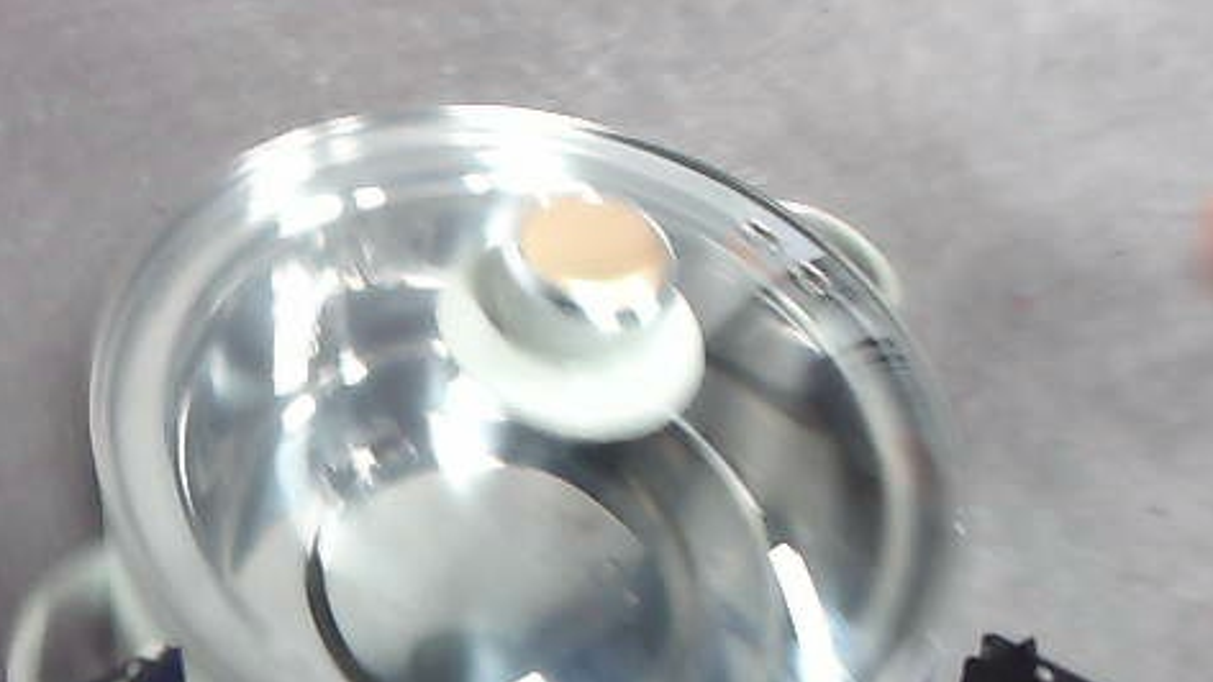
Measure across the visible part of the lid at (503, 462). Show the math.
Real size ~ 23.5 cm
Edge pixels: (92, 389), (946, 541)
Size in pixels = sqrt((946 - 92)**2 + (541 - 389)**2) = 867 px
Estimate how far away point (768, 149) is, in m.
0.654
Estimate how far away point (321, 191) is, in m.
0.361
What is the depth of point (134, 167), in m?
0.545
